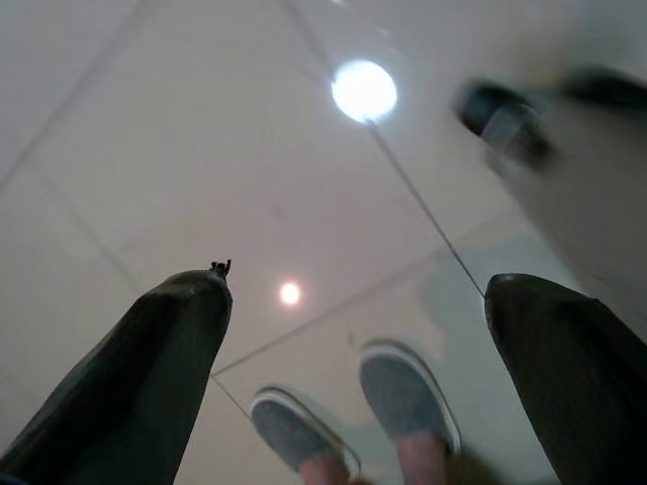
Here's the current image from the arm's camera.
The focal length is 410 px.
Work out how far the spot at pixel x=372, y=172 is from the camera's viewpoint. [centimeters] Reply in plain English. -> In camera coordinates, the spot at pixel x=372, y=172 has a depth of 60.7 cm.
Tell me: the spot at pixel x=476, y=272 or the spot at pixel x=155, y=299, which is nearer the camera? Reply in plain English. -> Between the spot at pixel x=476, y=272 and the spot at pixel x=155, y=299, the one more in the foreground is the spot at pixel x=155, y=299.
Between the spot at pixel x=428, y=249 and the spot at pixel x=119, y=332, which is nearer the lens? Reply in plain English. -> Between the spot at pixel x=119, y=332 and the spot at pixel x=428, y=249, the one that comes first in depth is the spot at pixel x=119, y=332.
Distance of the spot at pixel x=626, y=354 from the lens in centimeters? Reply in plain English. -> Relative to the camera, the spot at pixel x=626, y=354 sits at a depth of 6.3 cm.
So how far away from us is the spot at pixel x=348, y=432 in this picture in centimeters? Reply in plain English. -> Looking through the camera, the spot at pixel x=348, y=432 is about 77.8 cm away.
